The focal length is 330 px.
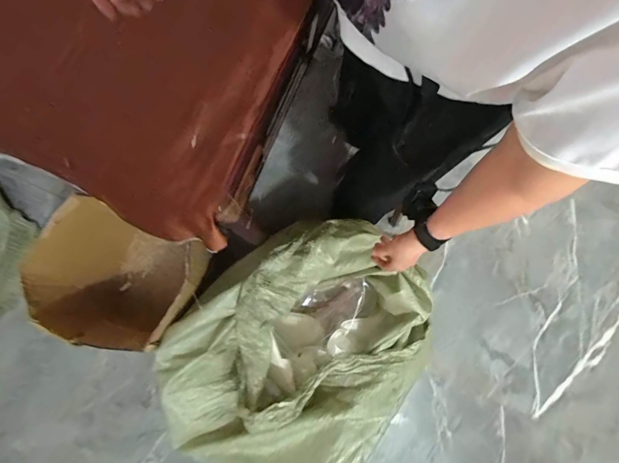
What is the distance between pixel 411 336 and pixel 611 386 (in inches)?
36.29

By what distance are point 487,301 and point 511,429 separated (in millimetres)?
418

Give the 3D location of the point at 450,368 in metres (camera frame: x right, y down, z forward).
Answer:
(0.493, 0.479, 1.164)

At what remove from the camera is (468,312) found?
1206mm

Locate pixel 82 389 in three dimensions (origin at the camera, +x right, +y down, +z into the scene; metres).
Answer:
(-0.778, 0.544, 1.143)

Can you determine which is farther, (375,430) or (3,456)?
(3,456)

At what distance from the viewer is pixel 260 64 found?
1.589ft

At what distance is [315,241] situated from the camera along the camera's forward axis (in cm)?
79.8

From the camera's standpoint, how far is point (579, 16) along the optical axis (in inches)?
5.63

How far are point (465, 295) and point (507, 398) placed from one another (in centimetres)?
35.8

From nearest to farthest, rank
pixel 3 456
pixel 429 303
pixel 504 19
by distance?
pixel 504 19, pixel 429 303, pixel 3 456

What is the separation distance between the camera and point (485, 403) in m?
1.125

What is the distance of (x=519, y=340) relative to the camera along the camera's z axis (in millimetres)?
1170

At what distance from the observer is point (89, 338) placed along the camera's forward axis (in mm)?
798

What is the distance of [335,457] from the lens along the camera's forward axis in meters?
0.747

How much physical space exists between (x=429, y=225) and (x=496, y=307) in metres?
0.929

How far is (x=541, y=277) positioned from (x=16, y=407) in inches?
74.36

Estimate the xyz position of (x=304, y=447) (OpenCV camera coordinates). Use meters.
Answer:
(-0.011, 0.503, 0.774)

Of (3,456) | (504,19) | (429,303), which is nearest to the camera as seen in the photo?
(504,19)

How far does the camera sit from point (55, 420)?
45.57 inches

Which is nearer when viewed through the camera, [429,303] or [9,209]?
[429,303]

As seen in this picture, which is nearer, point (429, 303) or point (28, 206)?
point (429, 303)

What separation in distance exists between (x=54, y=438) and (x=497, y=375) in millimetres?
1547
